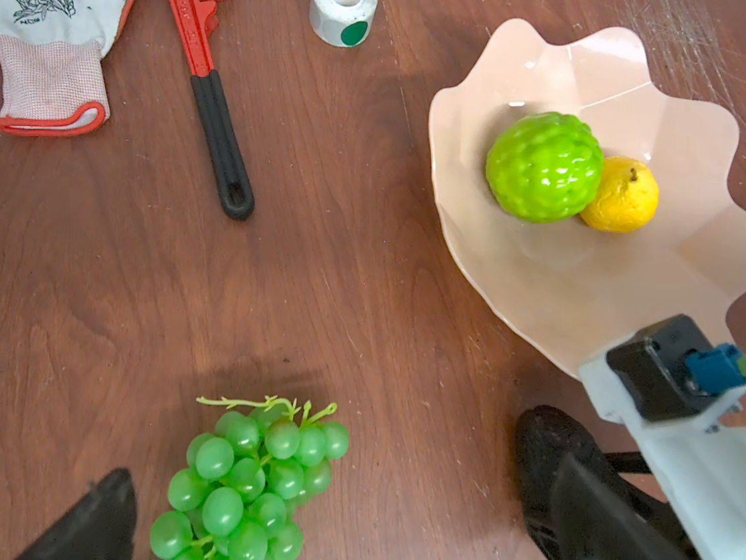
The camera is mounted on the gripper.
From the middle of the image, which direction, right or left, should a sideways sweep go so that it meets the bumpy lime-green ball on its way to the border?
right
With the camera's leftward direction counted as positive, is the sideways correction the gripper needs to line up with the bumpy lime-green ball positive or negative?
negative
